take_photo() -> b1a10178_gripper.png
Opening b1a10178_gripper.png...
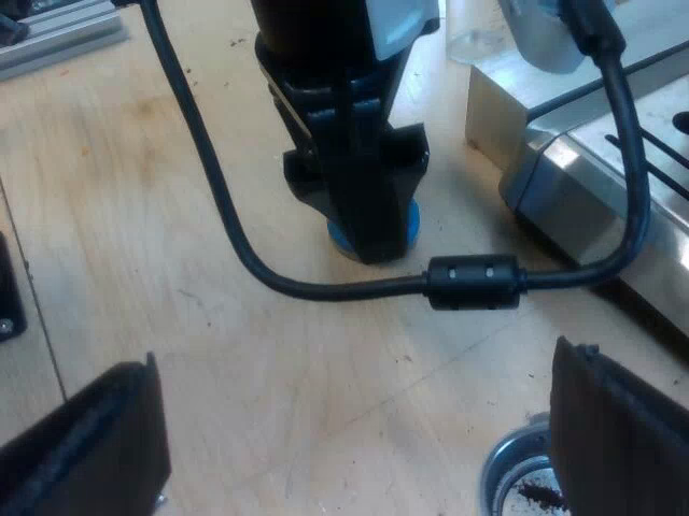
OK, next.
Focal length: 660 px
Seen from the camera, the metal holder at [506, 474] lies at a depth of 25 cm.
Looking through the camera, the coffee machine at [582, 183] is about 30 cm away.
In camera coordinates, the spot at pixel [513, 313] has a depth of 32 cm.
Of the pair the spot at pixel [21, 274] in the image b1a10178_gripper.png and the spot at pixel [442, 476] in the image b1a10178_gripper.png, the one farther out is the spot at pixel [21, 274] in the image b1a10178_gripper.png.
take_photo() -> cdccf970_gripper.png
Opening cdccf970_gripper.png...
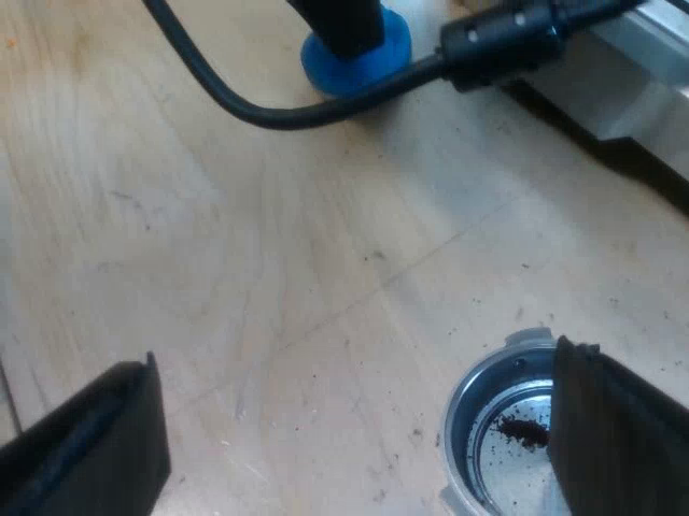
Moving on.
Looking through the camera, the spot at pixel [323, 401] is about 23 cm away.
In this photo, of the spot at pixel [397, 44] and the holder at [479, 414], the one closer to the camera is the holder at [479, 414].
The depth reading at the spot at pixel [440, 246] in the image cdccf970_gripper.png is 26 cm.
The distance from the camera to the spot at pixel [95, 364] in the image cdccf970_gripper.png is 25 cm.
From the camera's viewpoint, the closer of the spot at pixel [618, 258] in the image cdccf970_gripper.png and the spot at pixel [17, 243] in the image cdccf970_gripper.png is the spot at pixel [618, 258] in the image cdccf970_gripper.png.
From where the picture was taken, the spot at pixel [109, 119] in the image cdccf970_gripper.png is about 32 cm away.
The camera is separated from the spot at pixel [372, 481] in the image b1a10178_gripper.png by 27 cm.
